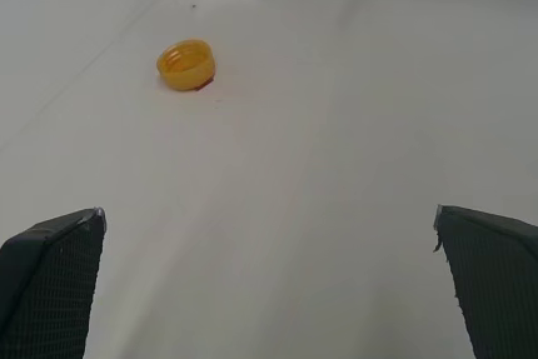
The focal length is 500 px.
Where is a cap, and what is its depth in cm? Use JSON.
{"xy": [187, 65], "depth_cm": 28.5}
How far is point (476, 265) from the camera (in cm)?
8.7
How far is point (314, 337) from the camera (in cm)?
16.8
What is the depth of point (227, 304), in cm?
18.3
